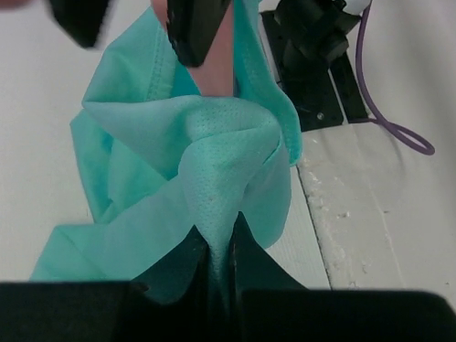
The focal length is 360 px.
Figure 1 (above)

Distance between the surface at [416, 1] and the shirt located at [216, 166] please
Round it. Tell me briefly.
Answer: Looks like 25 inches.
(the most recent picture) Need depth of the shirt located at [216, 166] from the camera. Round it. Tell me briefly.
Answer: The camera is 5 inches from the shirt located at [216, 166].
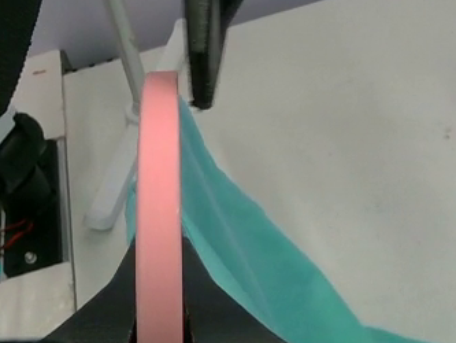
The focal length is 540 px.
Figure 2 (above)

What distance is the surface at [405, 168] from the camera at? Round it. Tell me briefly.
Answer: I'd say 25 inches.
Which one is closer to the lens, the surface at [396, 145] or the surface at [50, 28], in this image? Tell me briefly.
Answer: Closer: the surface at [396, 145]
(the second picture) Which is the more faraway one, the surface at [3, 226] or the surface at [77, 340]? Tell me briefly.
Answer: That's the surface at [3, 226].
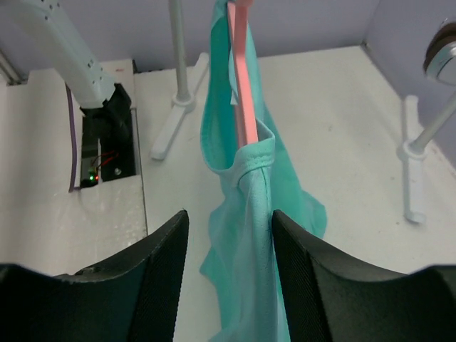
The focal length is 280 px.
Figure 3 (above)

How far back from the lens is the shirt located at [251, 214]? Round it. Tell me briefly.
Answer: The depth is 6 inches.
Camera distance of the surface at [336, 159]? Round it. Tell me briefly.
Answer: Its depth is about 25 inches.
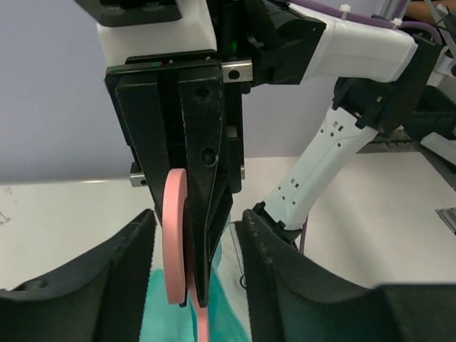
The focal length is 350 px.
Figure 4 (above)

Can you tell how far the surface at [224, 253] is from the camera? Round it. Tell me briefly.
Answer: Around 27 inches.
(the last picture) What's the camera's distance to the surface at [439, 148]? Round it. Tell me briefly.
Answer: It's roughly 94 inches from the lens.
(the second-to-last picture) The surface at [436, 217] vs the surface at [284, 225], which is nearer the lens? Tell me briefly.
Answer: The nearer one is the surface at [284, 225].
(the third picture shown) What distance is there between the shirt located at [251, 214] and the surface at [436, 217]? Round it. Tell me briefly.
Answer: My estimate is 24 inches.
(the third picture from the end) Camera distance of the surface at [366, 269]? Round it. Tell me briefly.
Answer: 22 inches.
